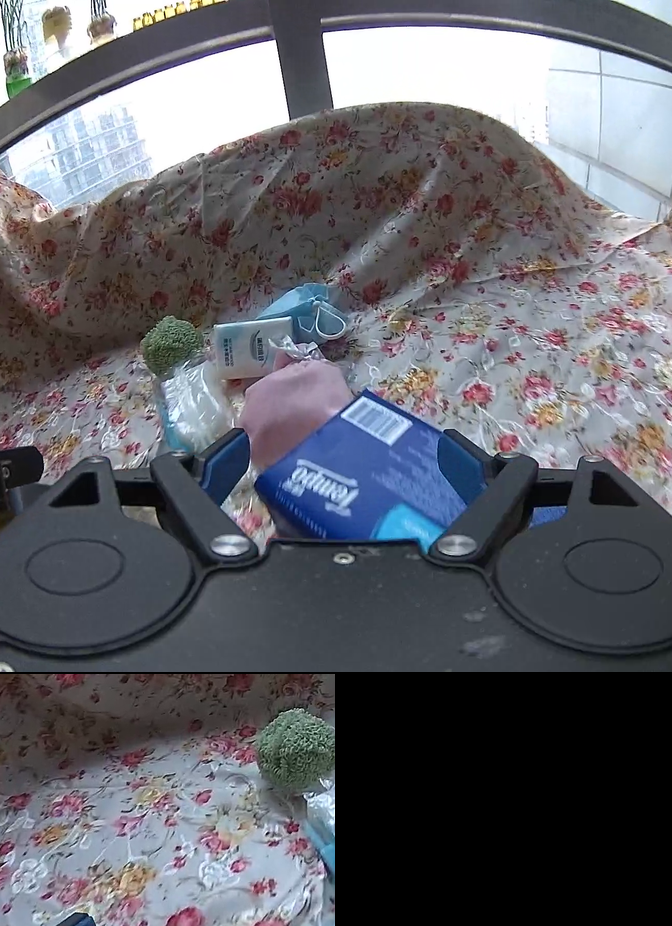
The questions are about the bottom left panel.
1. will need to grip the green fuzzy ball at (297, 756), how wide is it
Around 5.8 cm across.
